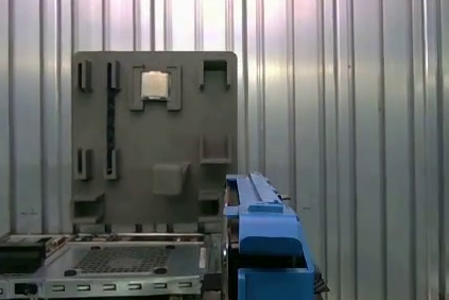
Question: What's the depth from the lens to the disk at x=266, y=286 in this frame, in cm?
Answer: 11.6 cm

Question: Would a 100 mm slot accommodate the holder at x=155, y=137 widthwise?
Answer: No

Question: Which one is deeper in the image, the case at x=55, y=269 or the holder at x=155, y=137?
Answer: The holder

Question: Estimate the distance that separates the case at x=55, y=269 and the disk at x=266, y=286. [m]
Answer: 0.335 m

